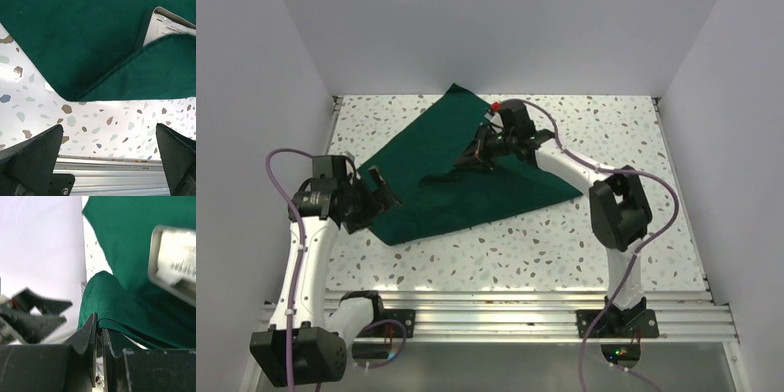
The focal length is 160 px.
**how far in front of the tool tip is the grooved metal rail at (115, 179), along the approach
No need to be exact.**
around 4 cm

